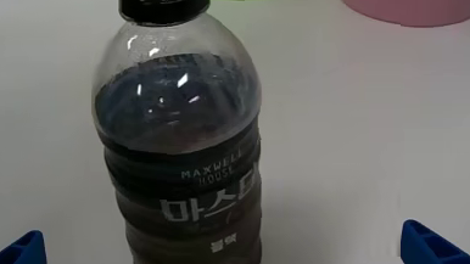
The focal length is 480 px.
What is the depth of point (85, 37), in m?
0.49
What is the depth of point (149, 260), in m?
0.22
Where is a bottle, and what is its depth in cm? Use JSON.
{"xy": [175, 110], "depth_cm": 17.0}
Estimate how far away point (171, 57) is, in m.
0.17
